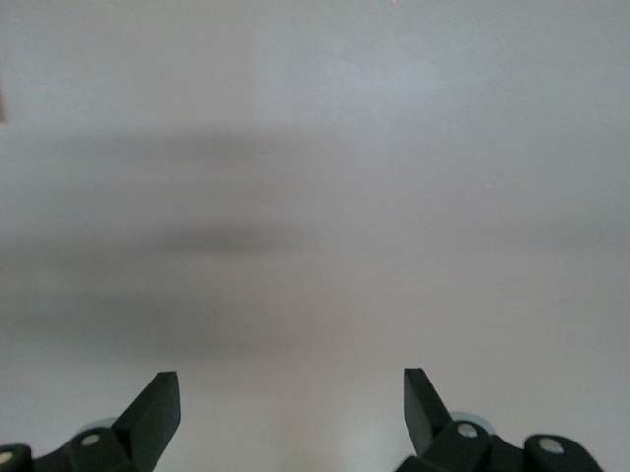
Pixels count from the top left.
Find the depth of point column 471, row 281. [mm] 480 mm.
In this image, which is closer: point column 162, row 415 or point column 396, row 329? Point column 162, row 415.
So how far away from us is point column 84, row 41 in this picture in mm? 388 mm.
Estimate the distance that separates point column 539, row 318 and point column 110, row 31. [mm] 607 mm.
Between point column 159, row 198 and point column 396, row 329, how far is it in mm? 336 mm.
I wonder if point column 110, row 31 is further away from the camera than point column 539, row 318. Nope.
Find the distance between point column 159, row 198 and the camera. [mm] 439 mm.
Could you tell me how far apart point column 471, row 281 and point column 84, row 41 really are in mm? 513 mm.
